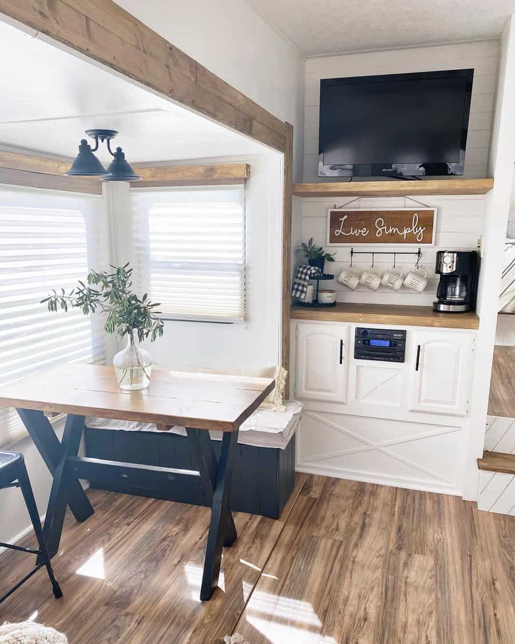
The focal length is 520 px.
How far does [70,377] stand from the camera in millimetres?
2736

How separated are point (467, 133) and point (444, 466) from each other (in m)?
2.08

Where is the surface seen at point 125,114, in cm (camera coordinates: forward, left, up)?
(209, 53, 83)

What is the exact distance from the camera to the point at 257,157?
3223mm

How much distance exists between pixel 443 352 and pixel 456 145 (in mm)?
1248

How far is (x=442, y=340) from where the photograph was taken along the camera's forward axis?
10.4 ft

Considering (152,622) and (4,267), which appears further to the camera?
(4,267)

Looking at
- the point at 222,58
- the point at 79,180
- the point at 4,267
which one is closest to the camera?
the point at 222,58

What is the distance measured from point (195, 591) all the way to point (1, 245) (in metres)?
1.96

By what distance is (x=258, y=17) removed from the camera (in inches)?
104

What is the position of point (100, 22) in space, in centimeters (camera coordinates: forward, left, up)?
(137, 41, 79)

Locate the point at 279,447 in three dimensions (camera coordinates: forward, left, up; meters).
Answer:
(2.93, -0.12, -0.71)

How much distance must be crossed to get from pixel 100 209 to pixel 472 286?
2504 millimetres

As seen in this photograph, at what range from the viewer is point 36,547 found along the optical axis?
2.76 metres

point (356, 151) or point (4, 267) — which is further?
point (356, 151)

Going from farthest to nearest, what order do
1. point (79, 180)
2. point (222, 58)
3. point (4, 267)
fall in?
point (79, 180) > point (4, 267) > point (222, 58)

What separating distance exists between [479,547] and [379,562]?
0.58 m

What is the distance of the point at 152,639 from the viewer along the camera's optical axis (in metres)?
2.12

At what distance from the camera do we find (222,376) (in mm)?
2803

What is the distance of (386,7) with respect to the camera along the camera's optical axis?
8.87 ft

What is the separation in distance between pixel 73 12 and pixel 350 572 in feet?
8.30

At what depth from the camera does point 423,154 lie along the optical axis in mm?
3172

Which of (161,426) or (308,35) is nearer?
(161,426)
